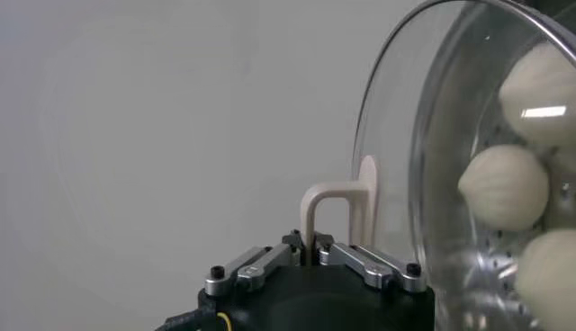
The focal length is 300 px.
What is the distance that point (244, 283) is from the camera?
0.506 feet

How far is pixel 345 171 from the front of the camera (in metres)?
0.53

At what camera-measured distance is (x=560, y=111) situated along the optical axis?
0.652 ft

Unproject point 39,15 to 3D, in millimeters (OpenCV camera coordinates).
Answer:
(-470, -291, 556)

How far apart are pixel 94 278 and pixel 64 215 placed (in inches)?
5.39

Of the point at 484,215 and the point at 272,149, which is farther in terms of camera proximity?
the point at 272,149

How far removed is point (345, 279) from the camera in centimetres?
15.9

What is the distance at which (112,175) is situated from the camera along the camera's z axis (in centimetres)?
56.9

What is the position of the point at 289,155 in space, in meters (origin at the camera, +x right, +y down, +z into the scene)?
(0.002, -0.027, 0.537)

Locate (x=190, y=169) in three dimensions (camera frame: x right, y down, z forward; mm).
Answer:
(-184, -2, 557)

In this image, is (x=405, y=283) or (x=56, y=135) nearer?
(x=405, y=283)

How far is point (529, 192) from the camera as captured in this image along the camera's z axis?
0.25 meters

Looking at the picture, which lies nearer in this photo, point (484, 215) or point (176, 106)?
point (484, 215)

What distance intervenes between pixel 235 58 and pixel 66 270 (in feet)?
1.74

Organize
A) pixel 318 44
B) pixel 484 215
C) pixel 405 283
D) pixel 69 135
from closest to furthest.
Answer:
pixel 405 283, pixel 484 215, pixel 318 44, pixel 69 135

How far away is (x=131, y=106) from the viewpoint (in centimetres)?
55.9

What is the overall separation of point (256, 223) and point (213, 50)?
0.33m

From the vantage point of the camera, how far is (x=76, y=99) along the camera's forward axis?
0.56 m

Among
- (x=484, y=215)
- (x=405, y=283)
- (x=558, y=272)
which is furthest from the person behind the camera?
(x=484, y=215)

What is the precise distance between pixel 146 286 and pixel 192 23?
0.51 m

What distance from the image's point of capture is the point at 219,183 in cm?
55.4

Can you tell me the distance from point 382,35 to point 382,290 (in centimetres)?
47.8

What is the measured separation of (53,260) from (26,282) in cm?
7.4
